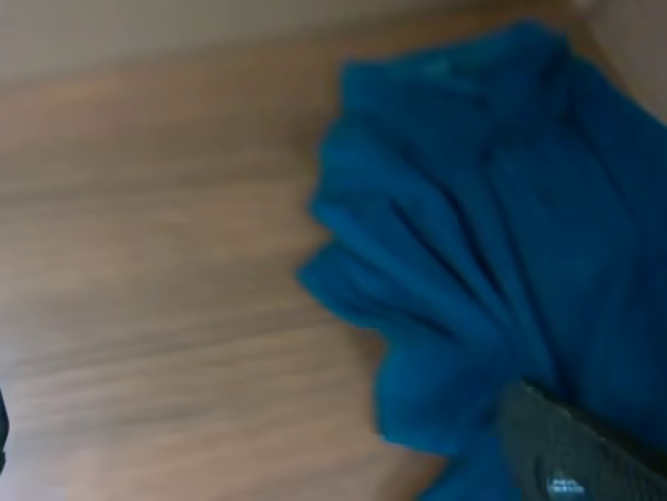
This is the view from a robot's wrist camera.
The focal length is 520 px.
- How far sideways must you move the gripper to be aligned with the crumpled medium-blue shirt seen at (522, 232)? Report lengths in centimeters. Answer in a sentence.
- To be in line with the crumpled medium-blue shirt seen at (522, 232), the fingertips should slide 18.0 cm right.
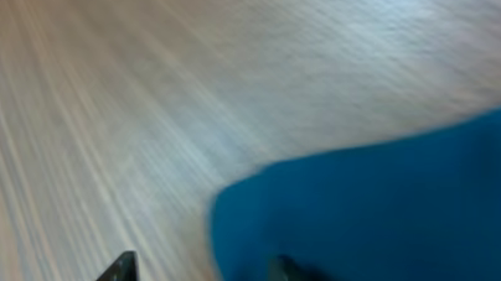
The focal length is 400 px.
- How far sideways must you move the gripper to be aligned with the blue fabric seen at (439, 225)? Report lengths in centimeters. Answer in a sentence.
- To be in line with the blue fabric seen at (439, 225), the fingertips should slide 5.0 cm right.
